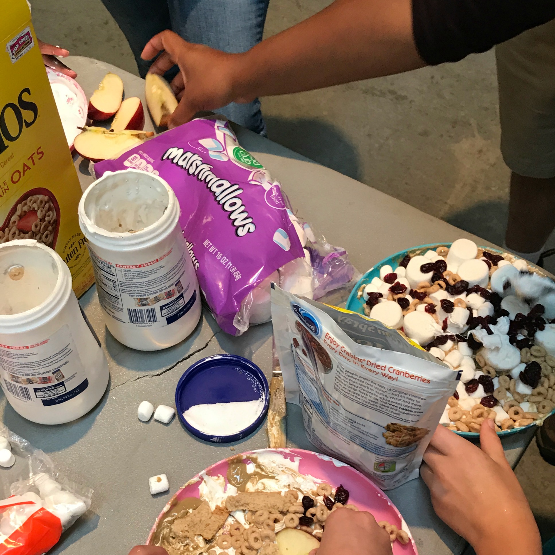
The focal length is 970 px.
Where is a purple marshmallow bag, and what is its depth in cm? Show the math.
Pixel: (236, 222)
Edge pixels: (159, 136), (306, 297)
Size in pixels = sqrt((306 - 159)**2 + (297 - 136)**2) = 218 px
Real size ~ 19.4 cm
Depth = focal length * real size / size in pixels = 970 * 19.4 / 218 = 86.3 cm
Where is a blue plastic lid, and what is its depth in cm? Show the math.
Pixel: (222, 390)
Edge pixels: (174, 397), (268, 384)
Size in pixels = sqrt((268 - 174)**2 + (397 - 384)**2) = 95 px
Real size ~ 8.4 cm
Depth = focal length * real size / size in pixels = 970 * 8.4 / 95 = 85.8 cm
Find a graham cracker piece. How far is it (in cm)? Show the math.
Pixel: (257, 502)
Edge pixels: (226, 502), (287, 502)
Size in pixels = 287 - 226 = 61 px
Real size ~ 4.9 cm
Depth = focal length * real size / size in pixels = 970 * 4.9 / 61 = 77.9 cm
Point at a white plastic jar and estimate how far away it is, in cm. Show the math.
Pixel: (140, 259)
Edge pixels: (117, 173), (163, 347)
Size in pixels = sqrt((163 - 117)**2 + (347 - 173)**2) = 180 px
Real size ~ 15.0 cm
Depth = focal length * real size / size in pixels = 970 * 15.0 / 180 = 80.8 cm
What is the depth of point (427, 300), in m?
0.893
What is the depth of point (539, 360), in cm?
86.1
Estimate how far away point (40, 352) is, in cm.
73.4
